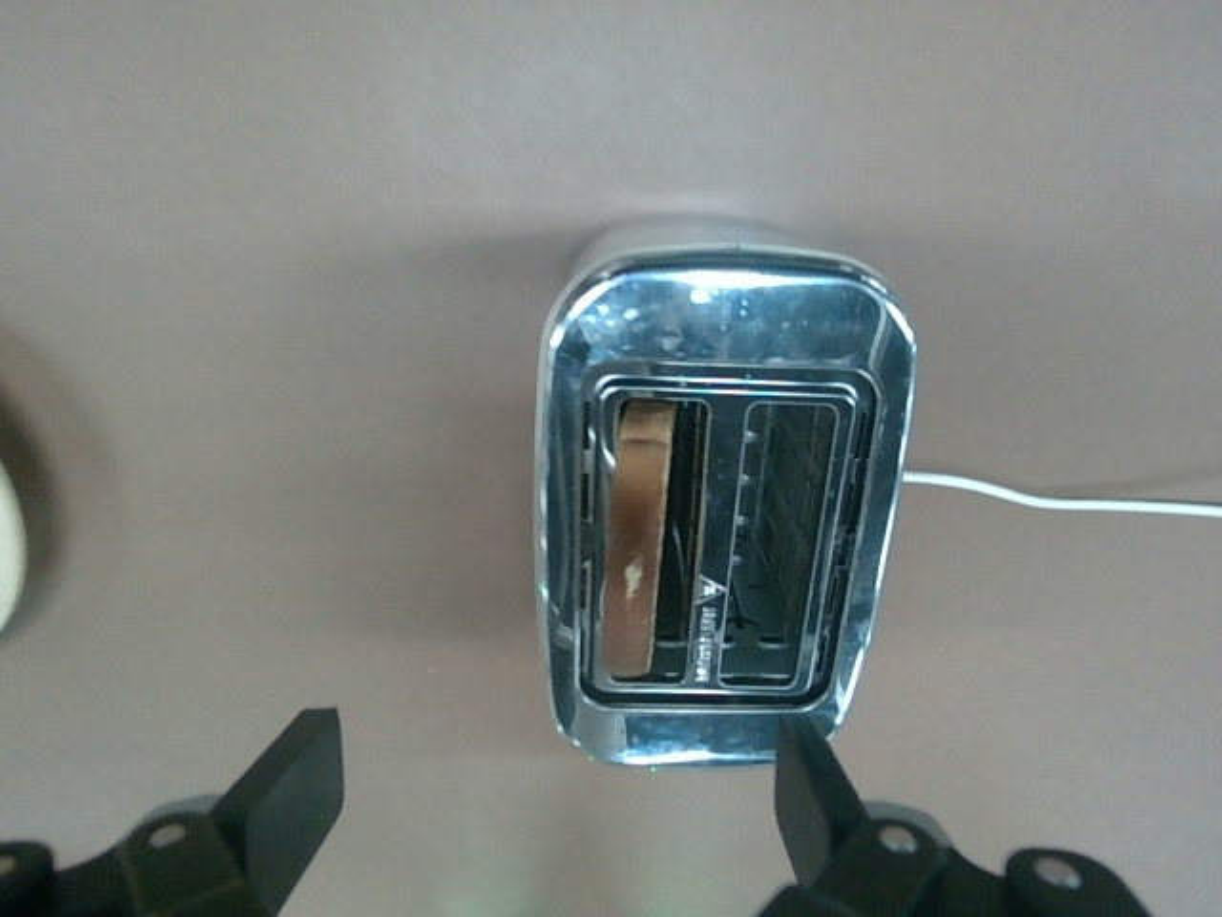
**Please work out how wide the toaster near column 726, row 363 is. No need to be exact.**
The toaster near column 726, row 363: about 6in.

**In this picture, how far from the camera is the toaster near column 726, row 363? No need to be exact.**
The camera is 11in from the toaster near column 726, row 363.

